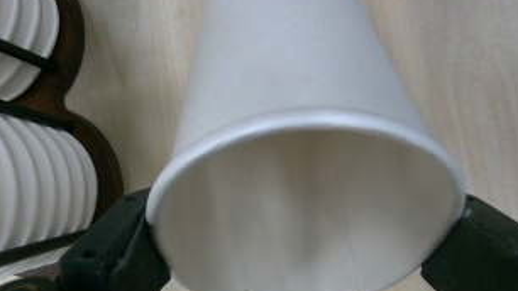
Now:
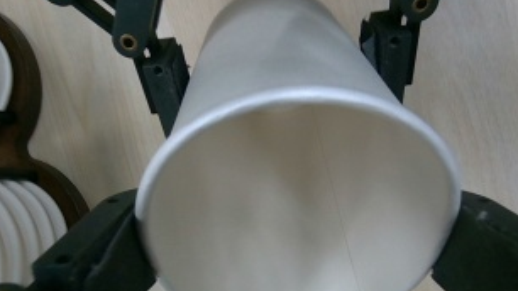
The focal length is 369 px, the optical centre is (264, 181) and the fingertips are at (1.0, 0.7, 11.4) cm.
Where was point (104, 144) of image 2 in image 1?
[140, 103]
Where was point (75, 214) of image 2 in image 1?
[107, 167]
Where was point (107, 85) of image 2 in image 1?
[149, 44]
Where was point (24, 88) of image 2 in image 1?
[68, 40]
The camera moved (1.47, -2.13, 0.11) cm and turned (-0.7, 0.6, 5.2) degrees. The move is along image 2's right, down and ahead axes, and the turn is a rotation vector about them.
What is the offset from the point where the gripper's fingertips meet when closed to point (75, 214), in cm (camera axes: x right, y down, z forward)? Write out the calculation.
Match in image 1: (107, 167)
Lens distortion: small
With the camera's turn undone = (107, 167) rotated by (0.7, -0.6, -5.2) degrees = (102, 177)
Parallax in y = 177 - 214 = -37 px
Pixels from centre = 177 - 181 = -4 px
Depth = (focal length * move down - pixels from centre * move ahead) / parallax = (369 * (-2.13) - (-4) * 0.11) / (-37) = (-785.97 - (-0.44)) / (-37) = -785.53 / (-37) = 21.2 cm
Right of the camera = (x - centre x) * depth / focal length = (75 - 264) * 21.2 / 369 = -10.9 cm
Down from the camera = (y - centre y) * depth / focal length = (214 - 181) * 21.2 / 369 = 1.9 cm
Offset = (right, down, depth) - fingertips = (-10.9, 1.9, 21.2) - (1.0, 0.7, 11.4) = (-11.9, 1.2, 9.8) cm
If I closed now, would that point be between the fingertips? no
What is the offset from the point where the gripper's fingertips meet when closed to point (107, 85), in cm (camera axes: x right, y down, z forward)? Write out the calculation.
Match in image 1: (149, 44)
Lens distortion: small
With the camera's turn undone = (149, 44) rotated by (0.7, -0.6, -5.2) degrees = (132, 50)
Parallax in y = 50 - 85 = -35 px
Pixels from centre = 50 - 181 = -131 px
Depth = (focal length * move down - pixels from centre * move ahead) / parallax = (369 * (-2.13) - (-131) * 0.11) / (-35) = (-785.97 - (-14.41)) / (-35) = -771.56 / (-35) = 22.0 cm
Right of the camera = (x - centre x) * depth / focal length = (107 - 264) * 22.0 / 369 = -9.4 cm
Down from the camera = (y - centre y) * depth / focal length = (85 - 181) * 22.0 / 369 = -5.7 cm
Offset = (right, down, depth) - fingertips = (-9.4, -5.7, 22.0) - (1.0, 0.7, 11.4) = (-10.4, -6.4, 10.6) cm
If I closed now, would that point be between the fingertips? no
